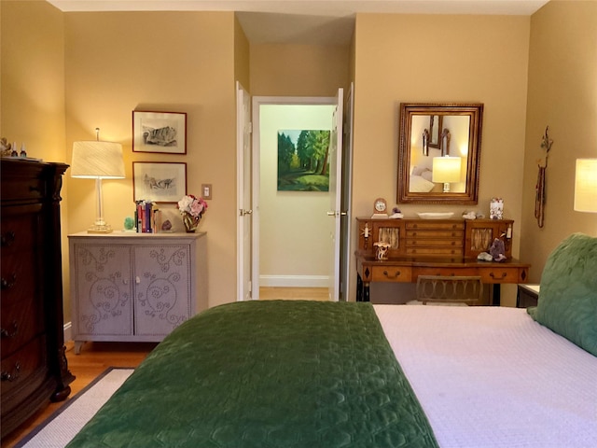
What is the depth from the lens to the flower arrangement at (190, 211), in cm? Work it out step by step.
Opposite edges: (192, 195), (192, 232)
True size across the view ≈ 29.4 cm
Size in the image = 232 − 195 = 37 px
Focal length ≈ 430 px
Distance = focal length × true size / size in the image = 430 × 29.4 / 37 = 341.7 cm
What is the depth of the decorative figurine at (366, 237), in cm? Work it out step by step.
Opposite edges: (367, 222), (363, 248)
True size across the view ≈ 20.8 cm
Size in the image = √((367 − 363)² + (248 − 222)²) = 26 px
Distance = focal length × true size / size in the image = 430 × 20.8 / 26 = 344.0 cm
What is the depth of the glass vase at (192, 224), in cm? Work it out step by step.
Opposite edges: (187, 212), (187, 233)
True size across the view ≈ 16.0 cm
Size in the image = 233 − 212 = 21 px
Distance = focal length × true size / size in the image = 430 × 16.0 / 21 = 327.6 cm
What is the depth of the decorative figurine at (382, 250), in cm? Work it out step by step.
Opposite edges: (381, 241), (381, 260)
True size across the view ≈ 14.3 cm
Size in the image = 260 − 241 = 19 px
Distance = focal length × true size / size in the image = 430 × 14.3 / 19 = 323.6 cm
